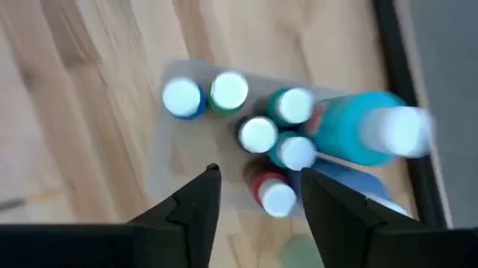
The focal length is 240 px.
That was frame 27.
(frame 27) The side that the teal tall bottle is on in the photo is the right.
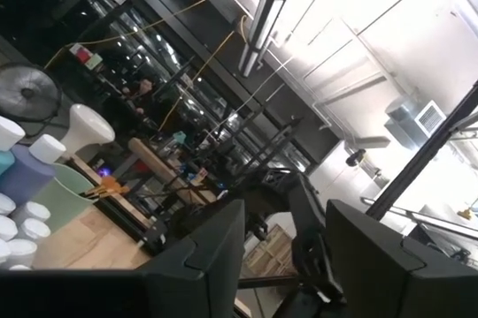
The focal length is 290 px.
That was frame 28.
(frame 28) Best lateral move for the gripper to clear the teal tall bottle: right.
